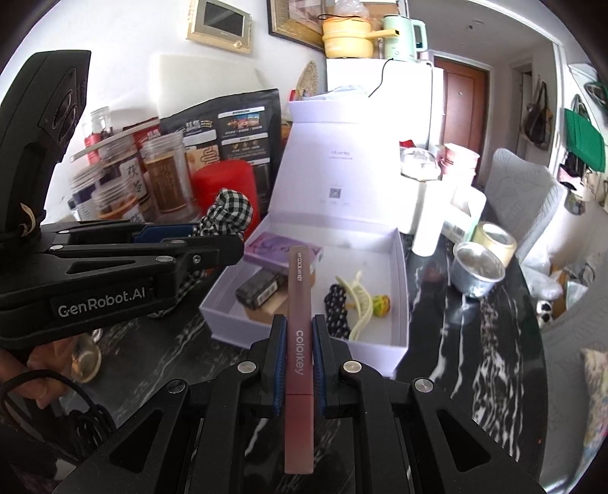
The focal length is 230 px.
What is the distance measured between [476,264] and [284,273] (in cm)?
32.6

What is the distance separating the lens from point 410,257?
380 millimetres

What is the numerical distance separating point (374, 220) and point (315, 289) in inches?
5.72

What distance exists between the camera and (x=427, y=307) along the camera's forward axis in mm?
292

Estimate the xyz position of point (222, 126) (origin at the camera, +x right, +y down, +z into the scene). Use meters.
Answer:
(-0.139, -0.244, 0.364)

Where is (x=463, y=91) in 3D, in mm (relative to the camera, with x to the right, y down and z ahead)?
(2446, -2487, 2129)

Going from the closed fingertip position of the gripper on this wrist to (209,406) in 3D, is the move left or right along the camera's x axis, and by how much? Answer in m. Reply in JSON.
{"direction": "left", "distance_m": 0.028}

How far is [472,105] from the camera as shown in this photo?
219.1 cm

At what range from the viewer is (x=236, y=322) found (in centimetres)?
23.2

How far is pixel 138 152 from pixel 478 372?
54.9cm

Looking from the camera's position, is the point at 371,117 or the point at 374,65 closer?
the point at 371,117

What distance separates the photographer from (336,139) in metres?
0.408

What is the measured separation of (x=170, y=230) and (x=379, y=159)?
370 millimetres

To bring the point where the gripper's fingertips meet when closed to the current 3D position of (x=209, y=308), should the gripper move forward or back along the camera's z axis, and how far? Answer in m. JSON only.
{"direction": "forward", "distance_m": 0.126}

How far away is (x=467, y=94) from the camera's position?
212.6cm

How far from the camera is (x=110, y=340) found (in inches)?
10.06

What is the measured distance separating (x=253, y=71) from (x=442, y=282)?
737mm

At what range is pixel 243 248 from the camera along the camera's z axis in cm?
14.5

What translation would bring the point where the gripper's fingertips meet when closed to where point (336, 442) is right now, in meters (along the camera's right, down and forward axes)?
(0.034, 0.137, 0.041)

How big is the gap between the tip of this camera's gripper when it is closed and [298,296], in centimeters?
1.6

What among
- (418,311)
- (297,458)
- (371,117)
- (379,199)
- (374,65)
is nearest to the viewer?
(297,458)

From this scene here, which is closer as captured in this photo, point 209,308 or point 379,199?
point 209,308

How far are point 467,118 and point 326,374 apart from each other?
405.0cm

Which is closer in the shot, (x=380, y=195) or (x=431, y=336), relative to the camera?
(x=431, y=336)

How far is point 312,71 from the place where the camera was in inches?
21.73

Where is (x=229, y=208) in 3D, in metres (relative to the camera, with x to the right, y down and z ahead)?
(-0.042, -0.031, 0.134)

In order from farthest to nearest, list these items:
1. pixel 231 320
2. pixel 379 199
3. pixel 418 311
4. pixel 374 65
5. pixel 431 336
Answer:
pixel 374 65
pixel 379 199
pixel 418 311
pixel 431 336
pixel 231 320
